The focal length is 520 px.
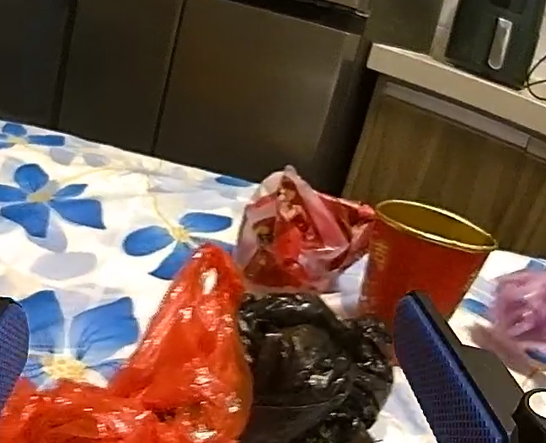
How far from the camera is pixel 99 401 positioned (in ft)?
0.460

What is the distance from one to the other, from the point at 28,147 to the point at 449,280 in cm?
37.1

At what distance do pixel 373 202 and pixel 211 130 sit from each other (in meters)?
0.354

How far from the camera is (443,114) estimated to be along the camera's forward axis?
2.976 feet

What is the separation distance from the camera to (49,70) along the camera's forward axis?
120.9cm

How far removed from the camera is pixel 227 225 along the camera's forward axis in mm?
407

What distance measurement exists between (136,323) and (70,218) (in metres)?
0.116

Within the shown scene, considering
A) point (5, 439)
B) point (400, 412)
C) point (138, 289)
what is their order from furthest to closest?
point (138, 289) → point (400, 412) → point (5, 439)

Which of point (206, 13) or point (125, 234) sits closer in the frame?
point (125, 234)

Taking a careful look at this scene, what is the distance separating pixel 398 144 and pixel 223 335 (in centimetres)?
85.3

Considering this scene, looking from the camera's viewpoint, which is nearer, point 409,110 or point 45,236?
point 45,236

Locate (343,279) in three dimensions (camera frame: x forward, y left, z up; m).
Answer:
(0.376, -0.052, -0.043)

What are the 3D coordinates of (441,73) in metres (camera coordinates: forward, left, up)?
(0.880, -0.313, 0.262)

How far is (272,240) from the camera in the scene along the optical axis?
0.297 metres

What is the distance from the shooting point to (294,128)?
3.008 ft

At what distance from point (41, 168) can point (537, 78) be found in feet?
4.052

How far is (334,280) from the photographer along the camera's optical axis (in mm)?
337

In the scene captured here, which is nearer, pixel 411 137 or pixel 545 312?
pixel 545 312

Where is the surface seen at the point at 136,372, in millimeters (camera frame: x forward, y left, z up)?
(165, 45, -52)

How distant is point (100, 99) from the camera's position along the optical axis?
1.132 meters

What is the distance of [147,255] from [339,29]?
2.114 feet

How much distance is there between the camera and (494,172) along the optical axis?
89.0 centimetres

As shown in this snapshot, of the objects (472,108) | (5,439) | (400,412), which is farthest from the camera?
(472,108)
